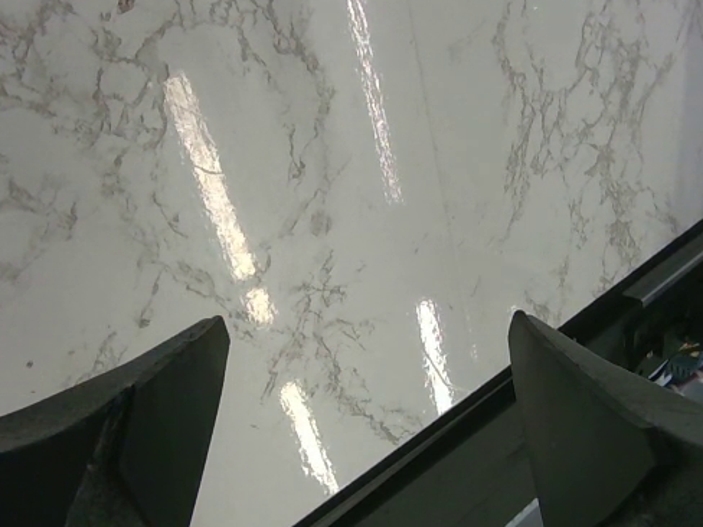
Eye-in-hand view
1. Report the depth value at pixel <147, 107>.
The camera sees pixel <147, 107> at a depth of 22.4 centimetres.
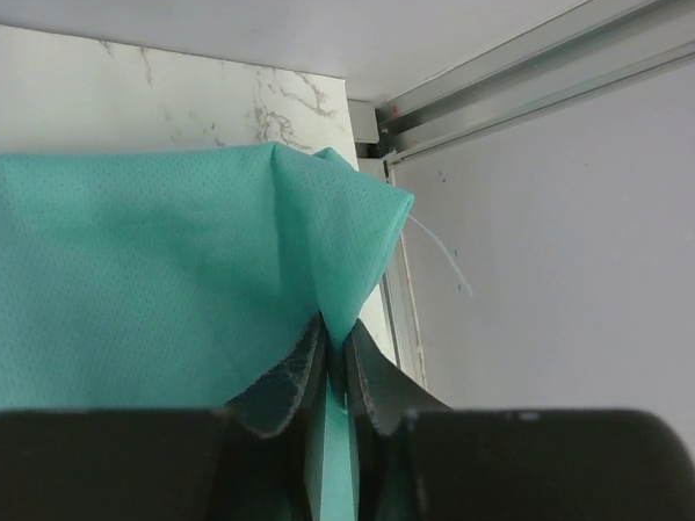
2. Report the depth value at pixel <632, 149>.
The camera sees pixel <632, 149> at a depth of 18.4 centimetres.
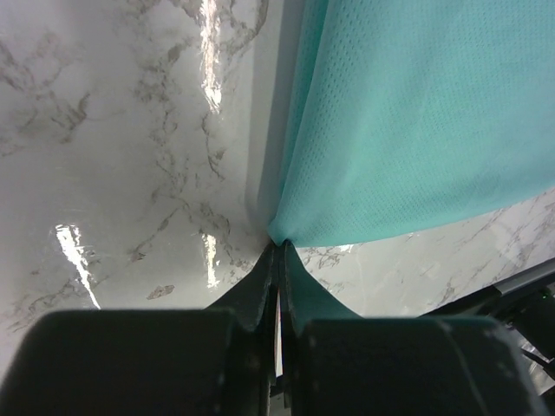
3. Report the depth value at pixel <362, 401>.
The camera sees pixel <362, 401> at a depth of 2.9 centimetres.
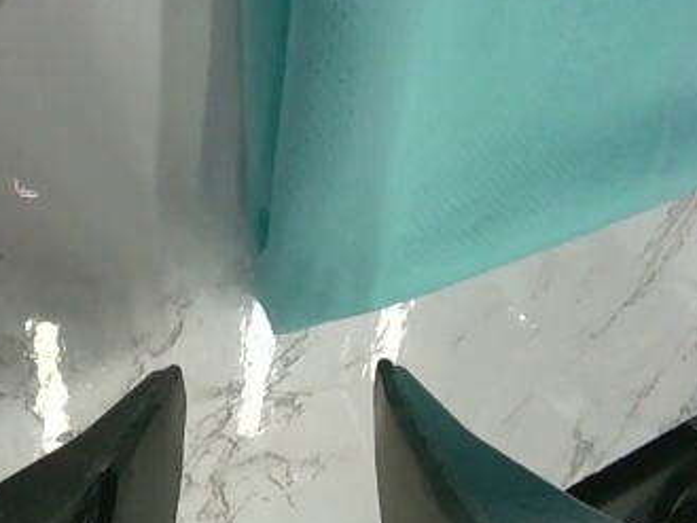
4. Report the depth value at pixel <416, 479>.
The camera sees pixel <416, 479> at a depth of 10.4 centimetres.
